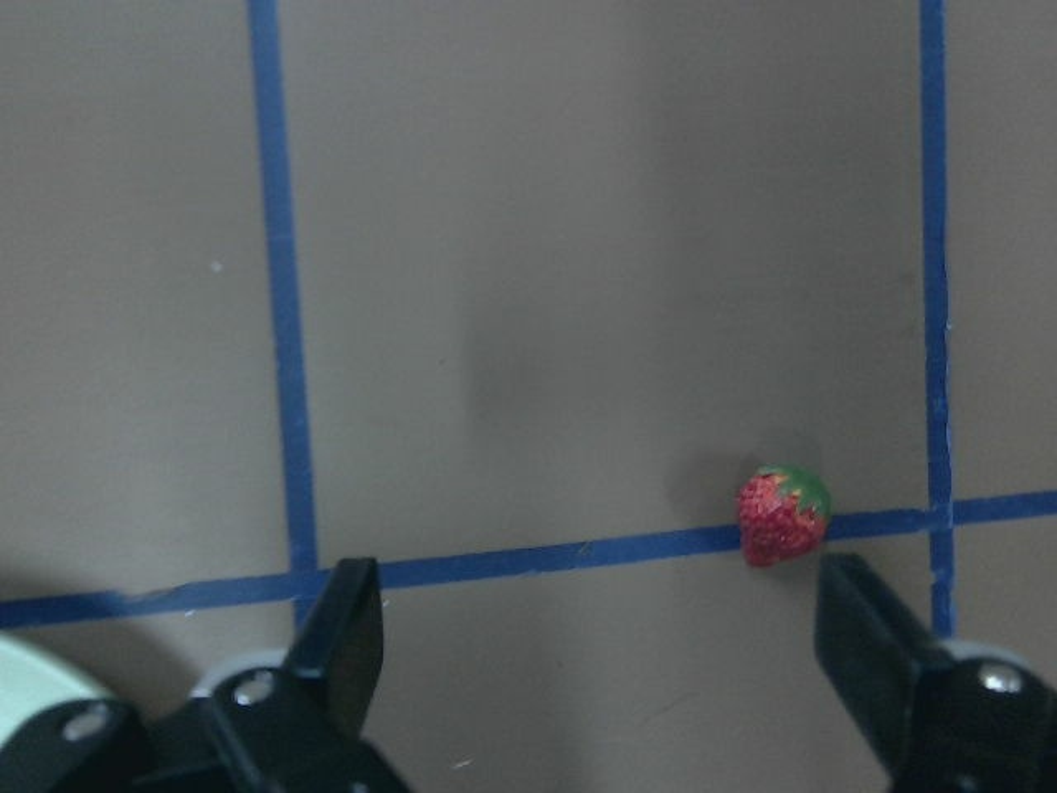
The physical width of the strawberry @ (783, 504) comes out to 3 centimeters.
